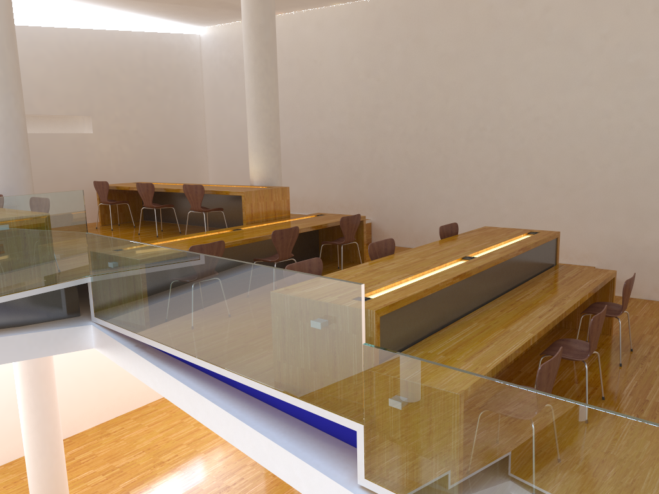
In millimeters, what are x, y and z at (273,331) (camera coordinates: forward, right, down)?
(3450, -337, 512)

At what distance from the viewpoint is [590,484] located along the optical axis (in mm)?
2245

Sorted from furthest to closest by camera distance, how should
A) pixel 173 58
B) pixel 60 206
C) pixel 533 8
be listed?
pixel 173 58 > pixel 533 8 > pixel 60 206

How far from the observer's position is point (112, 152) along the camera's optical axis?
9.12 m

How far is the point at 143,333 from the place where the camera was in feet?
15.0

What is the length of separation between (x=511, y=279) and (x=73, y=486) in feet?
21.3

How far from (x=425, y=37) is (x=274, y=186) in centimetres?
281

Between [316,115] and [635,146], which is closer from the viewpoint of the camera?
[635,146]

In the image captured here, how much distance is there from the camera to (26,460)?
22.3 feet

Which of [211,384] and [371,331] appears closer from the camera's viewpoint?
[371,331]

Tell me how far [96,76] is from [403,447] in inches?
315

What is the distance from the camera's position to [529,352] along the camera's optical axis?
16.0ft

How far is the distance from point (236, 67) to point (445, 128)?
13.6 ft

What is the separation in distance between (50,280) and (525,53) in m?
5.71

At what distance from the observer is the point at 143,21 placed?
31.1 ft

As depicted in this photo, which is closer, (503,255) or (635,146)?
(503,255)

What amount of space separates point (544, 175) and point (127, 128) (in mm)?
6447

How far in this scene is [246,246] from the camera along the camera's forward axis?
6530mm

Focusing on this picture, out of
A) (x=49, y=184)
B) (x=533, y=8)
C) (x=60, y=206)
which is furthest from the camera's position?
(x=49, y=184)

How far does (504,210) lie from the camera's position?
7245 mm

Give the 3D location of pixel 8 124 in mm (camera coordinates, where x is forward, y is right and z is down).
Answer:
(6112, -3436, -1313)

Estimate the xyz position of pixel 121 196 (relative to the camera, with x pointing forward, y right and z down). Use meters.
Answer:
(8.75, -3.19, -0.77)

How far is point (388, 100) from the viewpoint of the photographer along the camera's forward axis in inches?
317
